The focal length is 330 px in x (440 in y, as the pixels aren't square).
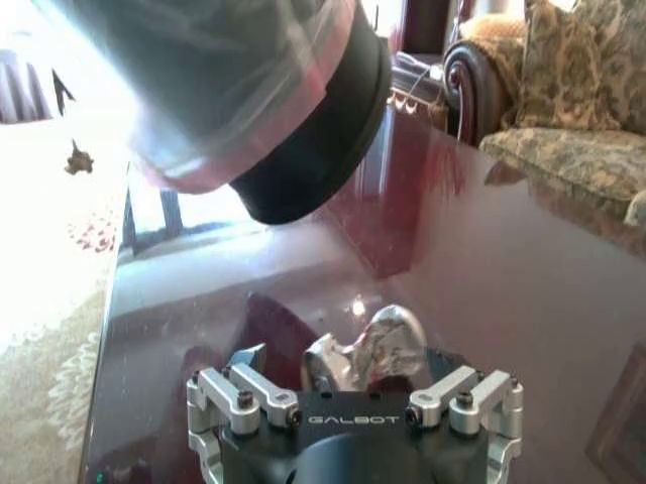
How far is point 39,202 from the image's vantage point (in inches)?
64.38

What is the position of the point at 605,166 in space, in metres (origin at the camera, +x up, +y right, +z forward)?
(0.183, 0.858, 1.001)

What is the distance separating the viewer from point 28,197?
5.457ft

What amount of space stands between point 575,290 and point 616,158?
0.834 meters

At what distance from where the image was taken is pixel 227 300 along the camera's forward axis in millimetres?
406

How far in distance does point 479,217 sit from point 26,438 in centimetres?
114.1

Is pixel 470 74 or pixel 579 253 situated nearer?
pixel 579 253

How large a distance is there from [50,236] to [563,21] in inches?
88.17

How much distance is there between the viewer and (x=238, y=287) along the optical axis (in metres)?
0.424

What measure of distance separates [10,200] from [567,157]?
2437mm

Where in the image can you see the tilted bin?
(262,100)

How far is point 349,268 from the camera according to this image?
1.537 ft

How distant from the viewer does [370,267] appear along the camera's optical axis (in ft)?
1.551

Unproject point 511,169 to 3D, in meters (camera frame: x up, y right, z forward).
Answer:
(0.144, 0.463, 0.817)

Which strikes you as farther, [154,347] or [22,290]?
[22,290]

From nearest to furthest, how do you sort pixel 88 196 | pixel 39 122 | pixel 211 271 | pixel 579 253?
pixel 211 271
pixel 579 253
pixel 88 196
pixel 39 122

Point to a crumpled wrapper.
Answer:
[367,349]

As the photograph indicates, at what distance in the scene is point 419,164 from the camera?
2.605 ft

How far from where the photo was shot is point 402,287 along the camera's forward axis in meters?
0.444
